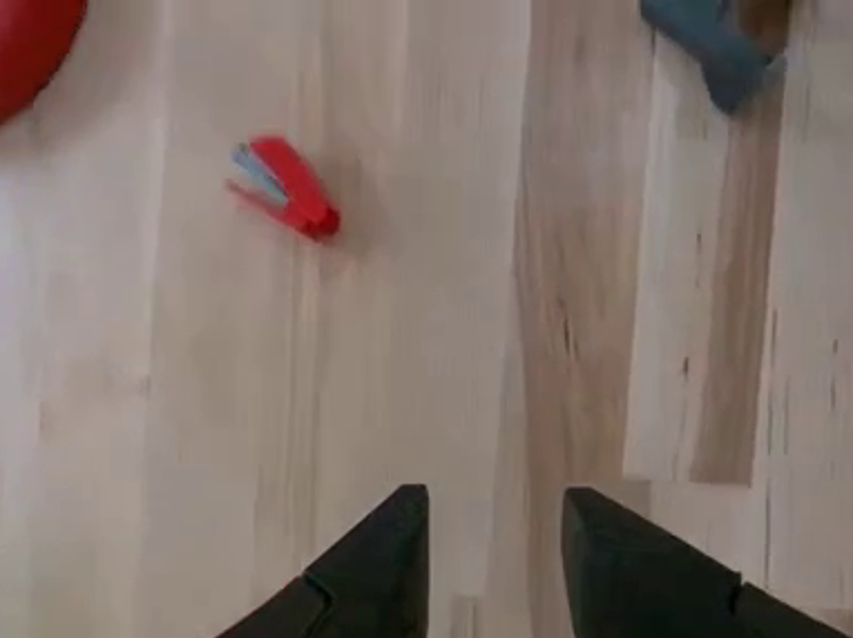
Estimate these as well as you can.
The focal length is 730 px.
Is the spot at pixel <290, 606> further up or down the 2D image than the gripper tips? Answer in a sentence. The spot at pixel <290, 606> is further down in the 2D image.
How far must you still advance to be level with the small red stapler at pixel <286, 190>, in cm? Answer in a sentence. The forward offset of the small red stapler at pixel <286, 190> from the gripper's fingertips along the tool axis is 17 centimeters.
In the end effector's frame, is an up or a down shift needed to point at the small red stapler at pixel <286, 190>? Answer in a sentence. For pointing at the small red stapler at pixel <286, 190>, the required vertical shift in the gripper's frame is up.
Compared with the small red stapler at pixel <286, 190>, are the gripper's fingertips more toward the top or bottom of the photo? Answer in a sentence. The gripper's fingertips are closer to the bottom edge than the small red stapler at pixel <286, 190>.
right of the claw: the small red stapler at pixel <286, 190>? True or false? false
